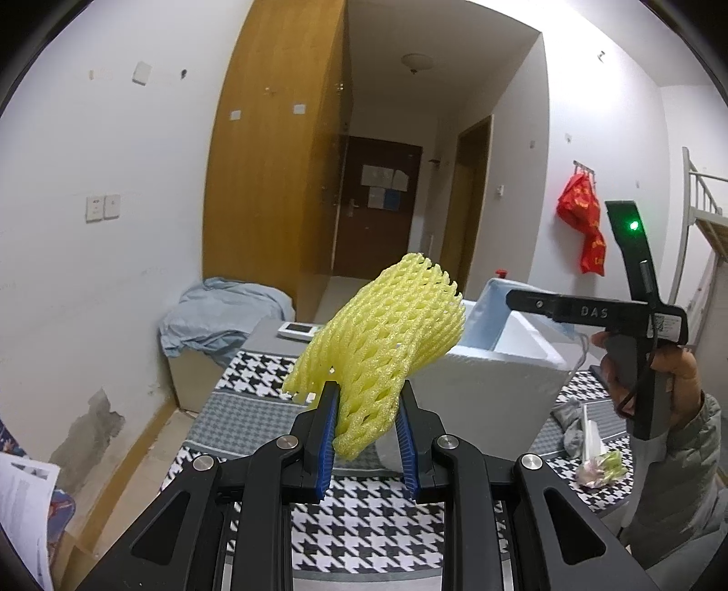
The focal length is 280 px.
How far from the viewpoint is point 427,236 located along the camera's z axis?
3516 millimetres

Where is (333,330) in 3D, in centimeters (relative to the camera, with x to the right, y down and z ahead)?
(-1.5, 0.6, 12.6)

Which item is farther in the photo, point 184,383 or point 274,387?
point 184,383

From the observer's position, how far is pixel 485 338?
9.63 inches

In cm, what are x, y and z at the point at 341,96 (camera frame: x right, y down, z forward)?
(-20.4, -186.3, 182.2)

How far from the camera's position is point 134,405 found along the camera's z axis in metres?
0.835

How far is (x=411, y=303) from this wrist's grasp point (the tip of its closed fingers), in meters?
0.046

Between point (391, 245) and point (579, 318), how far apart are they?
391.3cm

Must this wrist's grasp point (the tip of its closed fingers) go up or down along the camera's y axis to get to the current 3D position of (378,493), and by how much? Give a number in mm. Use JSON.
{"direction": "down", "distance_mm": 151}

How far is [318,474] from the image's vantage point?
0.228ft

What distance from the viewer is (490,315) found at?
0.789 feet

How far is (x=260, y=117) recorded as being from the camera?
1.124 meters

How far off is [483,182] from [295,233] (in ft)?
5.312

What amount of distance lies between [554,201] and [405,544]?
1688 mm

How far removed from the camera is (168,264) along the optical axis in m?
1.056

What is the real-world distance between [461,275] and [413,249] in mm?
1494

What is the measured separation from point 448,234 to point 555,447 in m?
2.782

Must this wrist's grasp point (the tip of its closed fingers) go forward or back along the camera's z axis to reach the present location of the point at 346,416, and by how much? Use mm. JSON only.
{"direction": "back", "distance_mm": 34}

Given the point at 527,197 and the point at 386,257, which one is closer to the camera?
the point at 527,197

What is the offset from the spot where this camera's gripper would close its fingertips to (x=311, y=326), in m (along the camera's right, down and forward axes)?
(-0.113, -0.015, 0.443)

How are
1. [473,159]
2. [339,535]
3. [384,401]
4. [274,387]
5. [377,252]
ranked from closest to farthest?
1. [384,401]
2. [339,535]
3. [274,387]
4. [473,159]
5. [377,252]

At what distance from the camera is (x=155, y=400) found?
1004 mm

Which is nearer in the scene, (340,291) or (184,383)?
(184,383)

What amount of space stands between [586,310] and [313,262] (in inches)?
79.95

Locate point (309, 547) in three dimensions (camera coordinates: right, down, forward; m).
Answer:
(-0.050, 0.205, 0.182)

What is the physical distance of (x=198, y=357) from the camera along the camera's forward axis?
3.378ft

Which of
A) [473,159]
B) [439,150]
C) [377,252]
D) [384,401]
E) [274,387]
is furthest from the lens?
[377,252]
